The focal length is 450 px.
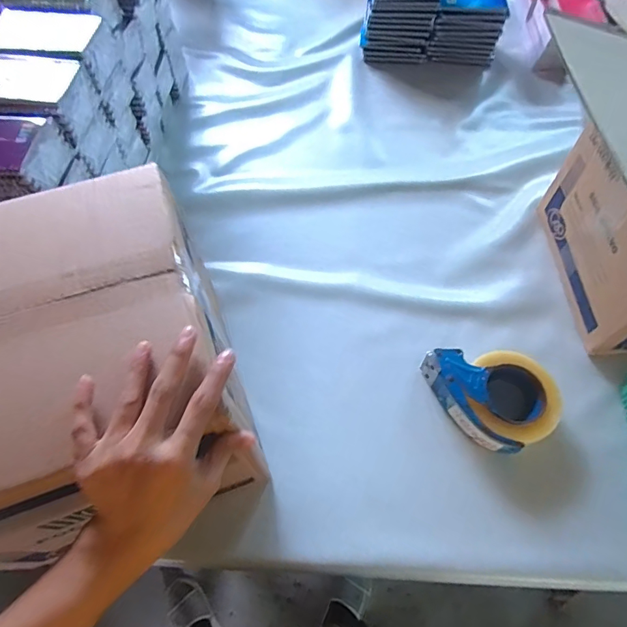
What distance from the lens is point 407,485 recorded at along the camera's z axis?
58.9cm

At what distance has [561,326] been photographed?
69.4cm

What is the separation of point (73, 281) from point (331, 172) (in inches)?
23.53

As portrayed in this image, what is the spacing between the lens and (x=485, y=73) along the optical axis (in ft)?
3.362

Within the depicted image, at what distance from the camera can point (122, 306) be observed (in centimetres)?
36.0

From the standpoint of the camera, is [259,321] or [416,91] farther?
[416,91]

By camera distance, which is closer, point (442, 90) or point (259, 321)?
point (259, 321)

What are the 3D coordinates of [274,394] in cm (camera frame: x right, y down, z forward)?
(-5.6, 11.5, 63.5)

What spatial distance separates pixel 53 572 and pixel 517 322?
65.9 centimetres

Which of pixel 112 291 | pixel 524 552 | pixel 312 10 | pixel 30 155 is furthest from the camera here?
pixel 312 10

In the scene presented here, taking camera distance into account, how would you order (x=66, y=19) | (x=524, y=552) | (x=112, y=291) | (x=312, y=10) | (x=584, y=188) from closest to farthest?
(x=112, y=291)
(x=524, y=552)
(x=584, y=188)
(x=66, y=19)
(x=312, y=10)

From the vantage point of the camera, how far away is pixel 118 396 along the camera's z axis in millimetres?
311

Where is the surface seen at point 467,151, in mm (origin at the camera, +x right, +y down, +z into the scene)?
(305, -321, 884)

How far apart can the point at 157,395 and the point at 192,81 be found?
3.074 feet

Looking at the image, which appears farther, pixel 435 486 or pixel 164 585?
pixel 164 585

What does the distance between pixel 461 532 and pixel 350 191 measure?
593mm

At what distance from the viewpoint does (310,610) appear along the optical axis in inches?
50.89

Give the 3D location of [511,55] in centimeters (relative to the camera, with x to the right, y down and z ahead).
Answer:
(47.0, -61.3, 106.1)

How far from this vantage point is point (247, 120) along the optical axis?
95.3cm

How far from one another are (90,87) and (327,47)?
683 mm

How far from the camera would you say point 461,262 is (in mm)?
761

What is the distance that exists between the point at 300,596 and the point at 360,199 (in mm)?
1161

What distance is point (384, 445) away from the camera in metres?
0.612
